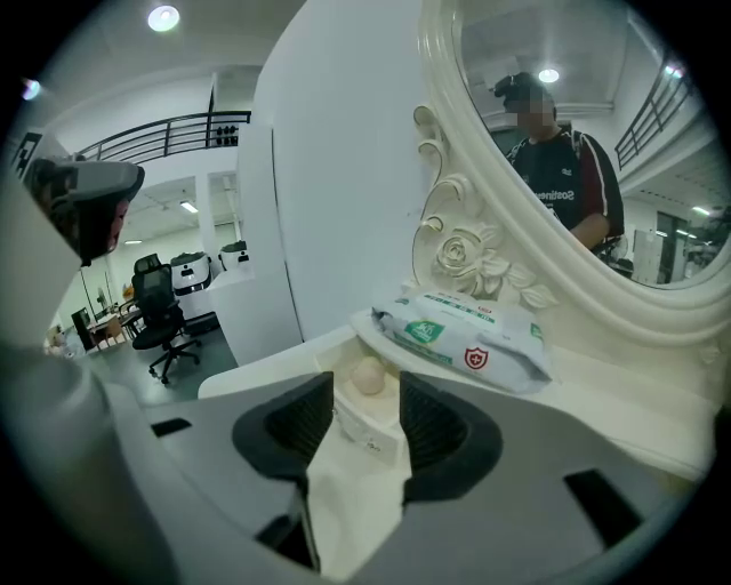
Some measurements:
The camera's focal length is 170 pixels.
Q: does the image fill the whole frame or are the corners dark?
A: The corners are black, as with a fisheye lens.
Q: How far off is the small cream drawer at pixel <368, 431> from whoever took this picture in inches?
A: approximately 5.1 inches
Q: Depth check: is the spot at <303, 309> in front of the spot at <473, 200> from the camera's point of view? Reply YES or NO.
A: NO
Q: For this image, determine the depth of the spot at <342, 152>. Give it in inches.
A: approximately 15.7 inches
Q: I want the one farther from the camera, the spot at <359, 410> or the spot at <420, 399>.
A: the spot at <359, 410>
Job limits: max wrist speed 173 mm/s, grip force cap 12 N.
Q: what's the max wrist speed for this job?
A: Max wrist speed is 173 mm/s.
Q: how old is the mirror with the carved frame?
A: Can't tell the mirror's age from a photo.
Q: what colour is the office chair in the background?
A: black
